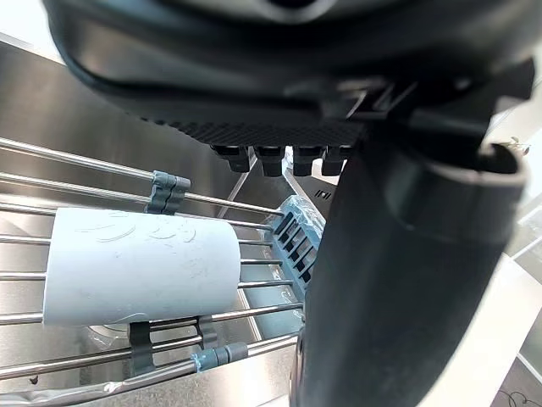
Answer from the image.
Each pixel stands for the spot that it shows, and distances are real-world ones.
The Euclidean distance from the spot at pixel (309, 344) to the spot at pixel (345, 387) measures 1.3 cm.
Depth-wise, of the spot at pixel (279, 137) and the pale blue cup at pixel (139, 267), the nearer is the spot at pixel (279, 137).
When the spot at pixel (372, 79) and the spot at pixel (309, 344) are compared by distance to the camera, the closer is the spot at pixel (372, 79).
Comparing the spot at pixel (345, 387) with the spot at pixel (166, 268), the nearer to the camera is the spot at pixel (345, 387).
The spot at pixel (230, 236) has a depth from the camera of 21.6 cm.
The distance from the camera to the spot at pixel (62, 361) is 14.3 cm.
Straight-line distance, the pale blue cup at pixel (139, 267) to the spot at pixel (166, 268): 1.7 cm.
